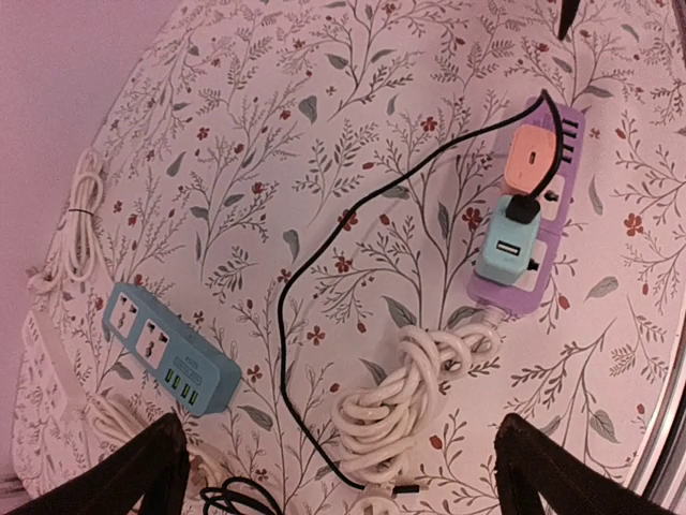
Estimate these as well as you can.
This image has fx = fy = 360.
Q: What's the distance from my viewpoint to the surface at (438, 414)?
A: 233 mm.
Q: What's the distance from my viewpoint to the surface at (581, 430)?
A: 197 mm.
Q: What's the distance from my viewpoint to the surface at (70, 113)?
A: 393 mm.
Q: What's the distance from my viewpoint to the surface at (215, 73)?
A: 385 mm.
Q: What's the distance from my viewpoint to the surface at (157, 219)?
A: 356 mm.
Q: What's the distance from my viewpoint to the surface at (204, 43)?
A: 412 mm.
